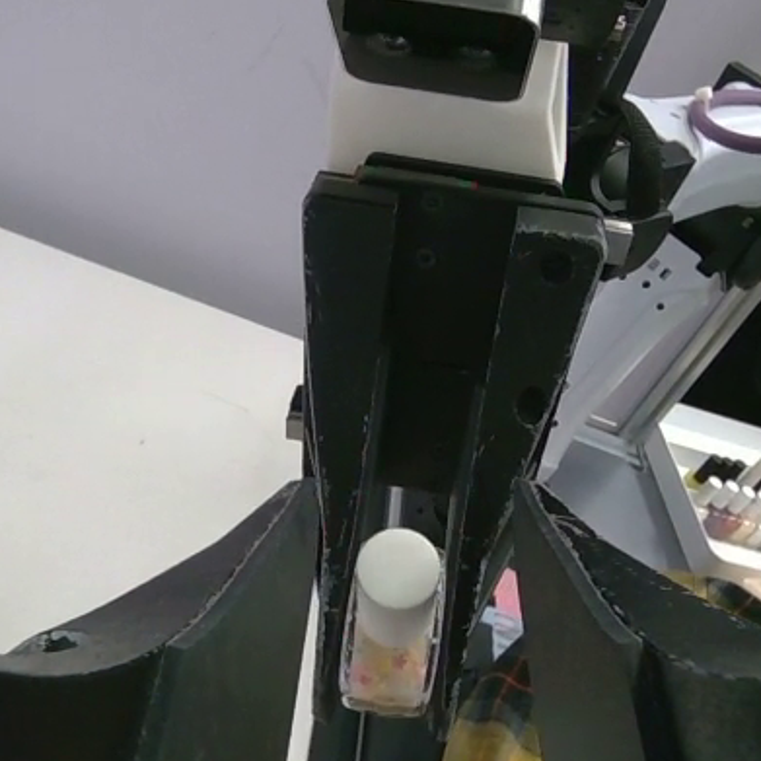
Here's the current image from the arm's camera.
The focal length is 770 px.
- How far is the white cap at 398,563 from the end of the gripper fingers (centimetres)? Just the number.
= 1.4
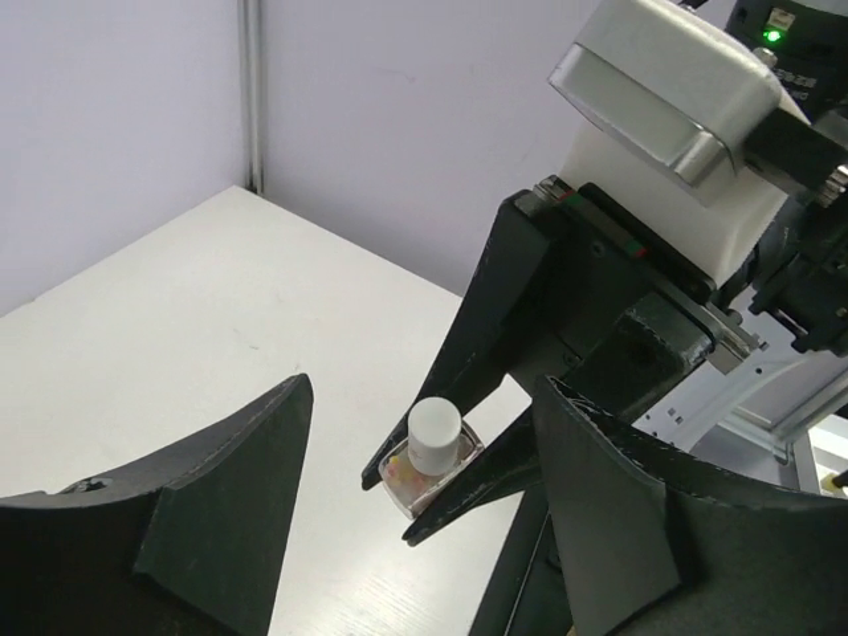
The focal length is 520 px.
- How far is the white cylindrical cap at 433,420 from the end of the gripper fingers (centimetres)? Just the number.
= 1.8
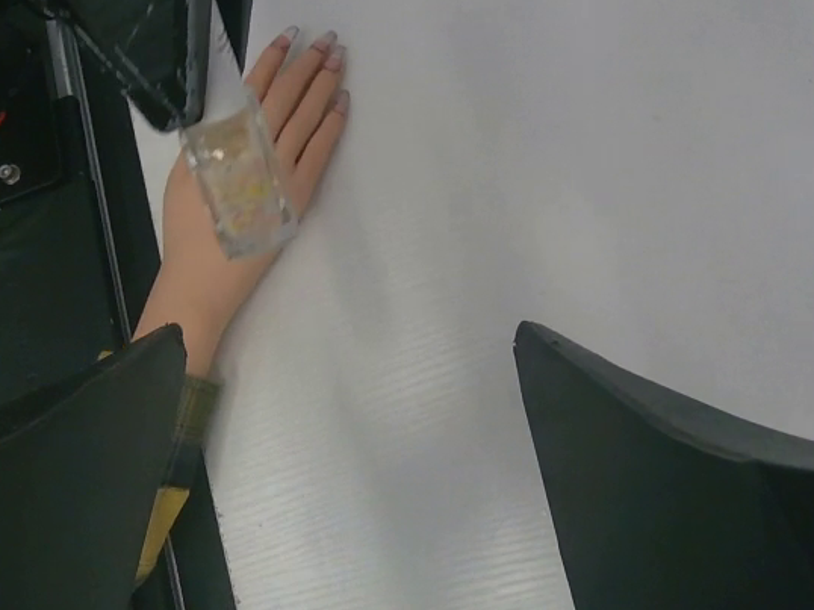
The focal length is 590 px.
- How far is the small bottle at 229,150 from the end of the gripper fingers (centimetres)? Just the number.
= 5.5
